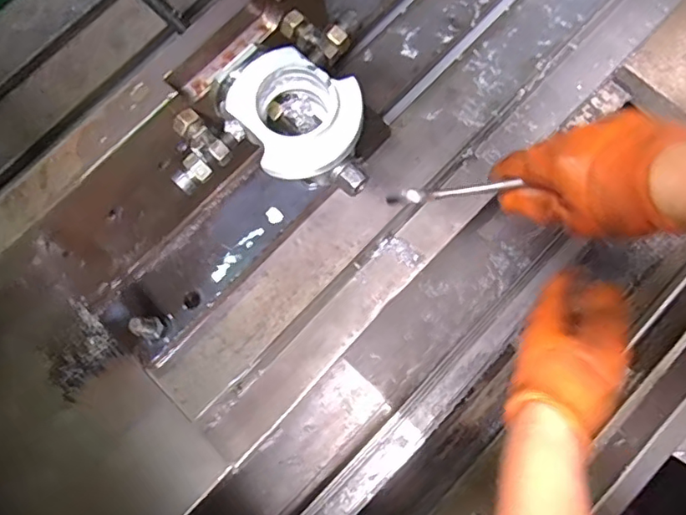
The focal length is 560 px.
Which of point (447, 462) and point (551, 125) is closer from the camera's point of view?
point (551, 125)

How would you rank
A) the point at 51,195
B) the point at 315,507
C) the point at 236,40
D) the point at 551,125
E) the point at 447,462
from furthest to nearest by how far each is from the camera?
the point at 447,462, the point at 315,507, the point at 551,125, the point at 236,40, the point at 51,195

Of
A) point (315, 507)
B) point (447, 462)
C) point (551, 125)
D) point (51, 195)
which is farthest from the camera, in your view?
point (447, 462)

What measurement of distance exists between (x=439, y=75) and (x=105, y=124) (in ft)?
1.449

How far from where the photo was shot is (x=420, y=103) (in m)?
0.717

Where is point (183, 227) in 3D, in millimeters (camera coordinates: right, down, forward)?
(-183, -34, 637)

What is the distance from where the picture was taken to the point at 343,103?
0.463m

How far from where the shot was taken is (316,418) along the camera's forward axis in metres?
0.942

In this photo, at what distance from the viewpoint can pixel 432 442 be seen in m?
1.112

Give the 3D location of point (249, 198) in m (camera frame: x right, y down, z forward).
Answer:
(-0.110, -0.069, 0.655)

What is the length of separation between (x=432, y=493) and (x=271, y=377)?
0.564 meters

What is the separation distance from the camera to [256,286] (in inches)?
26.01

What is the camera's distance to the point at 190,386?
0.675 meters

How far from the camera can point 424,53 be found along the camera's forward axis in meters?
0.736

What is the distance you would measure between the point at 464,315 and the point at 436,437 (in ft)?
0.925

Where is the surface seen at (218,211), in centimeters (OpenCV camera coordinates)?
(-14.4, -5.3, 64.3)

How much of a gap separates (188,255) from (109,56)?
31.3 cm

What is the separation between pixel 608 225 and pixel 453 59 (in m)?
0.430

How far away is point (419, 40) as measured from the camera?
0.741 m

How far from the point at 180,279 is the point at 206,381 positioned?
0.434ft

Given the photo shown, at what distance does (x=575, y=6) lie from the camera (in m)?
0.757

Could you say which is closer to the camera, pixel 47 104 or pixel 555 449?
pixel 555 449

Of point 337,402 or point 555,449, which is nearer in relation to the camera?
point 555,449
